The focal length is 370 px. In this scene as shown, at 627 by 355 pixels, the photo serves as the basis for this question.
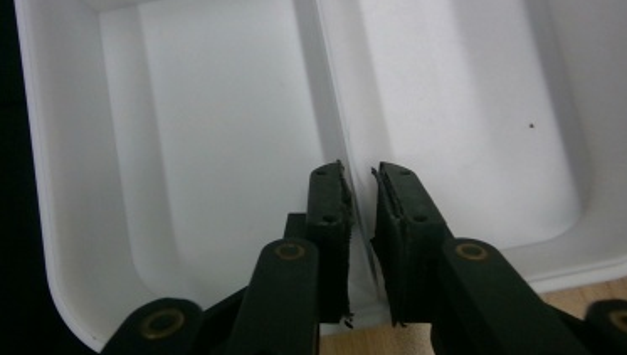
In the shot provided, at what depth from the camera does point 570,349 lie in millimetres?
47

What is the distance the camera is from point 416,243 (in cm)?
7.4

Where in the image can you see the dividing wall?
[330,95]

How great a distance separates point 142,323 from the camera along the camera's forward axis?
0.187 ft

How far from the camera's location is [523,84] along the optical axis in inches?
6.36

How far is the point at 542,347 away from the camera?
0.048 meters

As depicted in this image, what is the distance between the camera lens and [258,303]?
0.059 m
